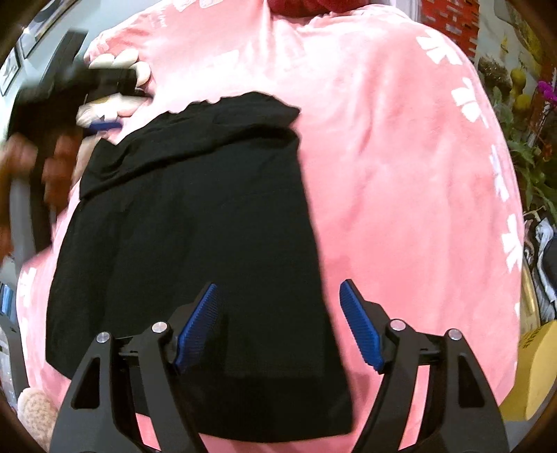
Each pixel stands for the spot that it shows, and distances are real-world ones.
The direct distance between pixel [249, 347] and pixel [370, 346] works out to 103 mm.
Pixel [313, 295] has a depth from the camera of 158 mm.
Between pixel [370, 346] and pixel [249, 347], the object deeper in the scene is pixel [249, 347].
In camera coordinates, pixel [425, 289] has a depth of 176 mm.
In the comparison between pixel [297, 81] and pixel [294, 155], the closer to the camera is pixel [294, 155].
Pixel [455, 230] is at a depth of 221 mm.
